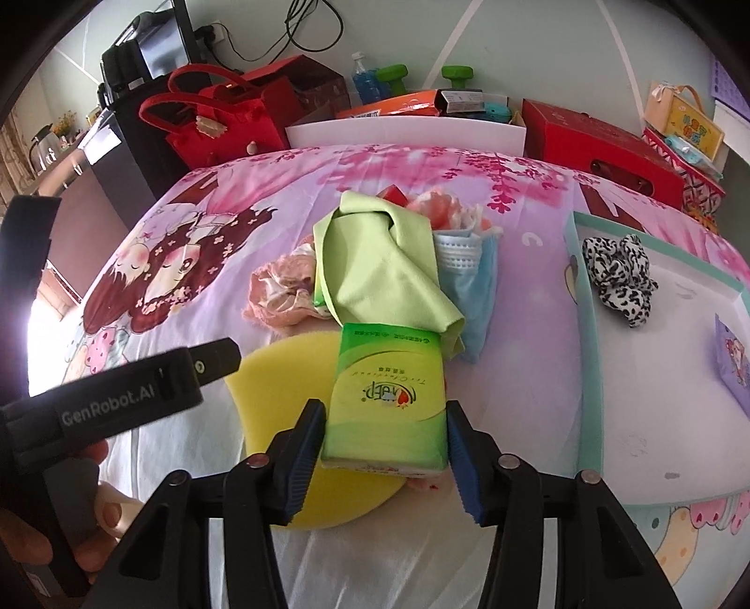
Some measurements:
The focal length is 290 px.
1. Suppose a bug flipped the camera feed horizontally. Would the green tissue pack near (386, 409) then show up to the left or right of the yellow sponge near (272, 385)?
left
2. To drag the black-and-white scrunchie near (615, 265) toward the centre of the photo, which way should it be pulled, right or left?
left
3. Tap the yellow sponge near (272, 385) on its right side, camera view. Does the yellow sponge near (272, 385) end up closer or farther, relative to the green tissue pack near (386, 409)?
farther
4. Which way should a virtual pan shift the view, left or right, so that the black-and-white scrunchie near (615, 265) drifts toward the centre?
right
